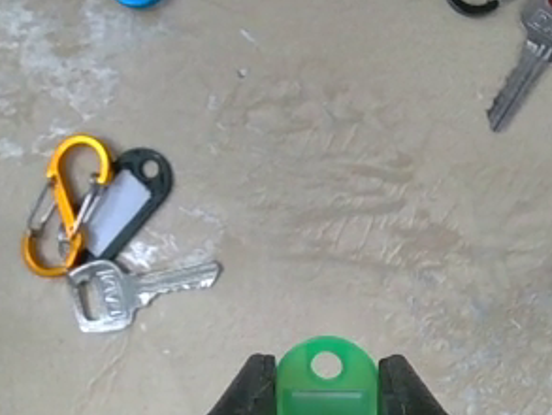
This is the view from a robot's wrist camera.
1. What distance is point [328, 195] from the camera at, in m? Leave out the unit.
0.255
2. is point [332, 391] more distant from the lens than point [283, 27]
no
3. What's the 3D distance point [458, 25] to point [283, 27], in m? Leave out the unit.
0.060
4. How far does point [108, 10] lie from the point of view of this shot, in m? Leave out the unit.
0.272
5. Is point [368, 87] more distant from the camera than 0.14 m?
yes
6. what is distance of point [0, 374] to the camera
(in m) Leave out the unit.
0.267
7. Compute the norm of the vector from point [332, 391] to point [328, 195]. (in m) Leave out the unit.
0.117
